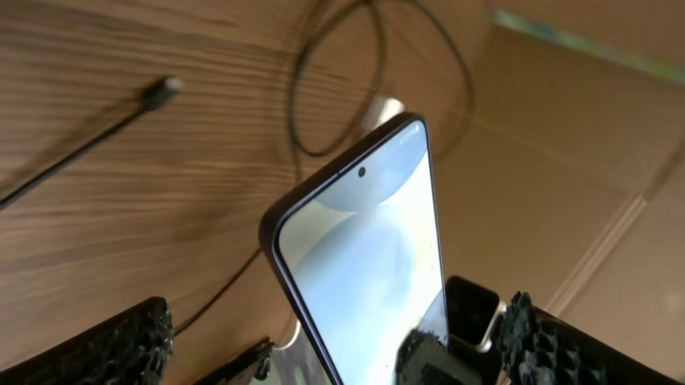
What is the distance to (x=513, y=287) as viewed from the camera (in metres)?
0.81

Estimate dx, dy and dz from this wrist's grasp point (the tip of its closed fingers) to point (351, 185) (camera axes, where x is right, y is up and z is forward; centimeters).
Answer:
(0.3, 3.6, 1.5)

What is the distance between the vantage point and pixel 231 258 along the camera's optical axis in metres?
0.42

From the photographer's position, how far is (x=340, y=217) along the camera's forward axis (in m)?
0.11

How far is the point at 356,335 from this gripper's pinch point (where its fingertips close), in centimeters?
4.3

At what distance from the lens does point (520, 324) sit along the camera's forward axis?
0.09 m

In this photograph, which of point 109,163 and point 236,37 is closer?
point 109,163

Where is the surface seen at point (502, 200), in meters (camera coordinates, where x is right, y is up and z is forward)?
(0.373, -0.017, 0.814)

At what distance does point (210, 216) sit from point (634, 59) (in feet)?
2.72

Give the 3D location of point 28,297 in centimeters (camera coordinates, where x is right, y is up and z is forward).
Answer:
(-22.4, -7.4, 24.5)

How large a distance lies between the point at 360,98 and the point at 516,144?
1.619 ft

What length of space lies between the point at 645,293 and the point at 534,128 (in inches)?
15.79

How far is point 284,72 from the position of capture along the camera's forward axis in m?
0.34

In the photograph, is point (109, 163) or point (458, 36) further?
point (458, 36)

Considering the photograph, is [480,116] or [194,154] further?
[480,116]

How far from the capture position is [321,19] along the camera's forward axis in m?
0.34

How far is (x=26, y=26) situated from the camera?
0.17 m

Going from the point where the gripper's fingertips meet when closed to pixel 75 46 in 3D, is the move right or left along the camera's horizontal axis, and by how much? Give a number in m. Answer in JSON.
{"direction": "left", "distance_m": 0.150}

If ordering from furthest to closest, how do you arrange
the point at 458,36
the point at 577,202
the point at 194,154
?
the point at 577,202 > the point at 458,36 > the point at 194,154

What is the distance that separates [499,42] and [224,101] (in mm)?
756

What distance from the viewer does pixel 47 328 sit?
0.27m

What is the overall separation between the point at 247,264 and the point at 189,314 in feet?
0.29

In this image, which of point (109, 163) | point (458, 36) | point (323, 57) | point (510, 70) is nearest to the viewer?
point (109, 163)

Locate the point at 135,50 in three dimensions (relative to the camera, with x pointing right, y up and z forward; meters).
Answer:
(-0.133, 0.091, 0.220)

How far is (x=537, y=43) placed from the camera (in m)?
0.78

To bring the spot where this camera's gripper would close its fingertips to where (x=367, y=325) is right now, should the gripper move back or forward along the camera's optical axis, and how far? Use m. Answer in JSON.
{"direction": "forward", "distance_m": 0.042}

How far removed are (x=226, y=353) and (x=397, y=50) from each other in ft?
1.74
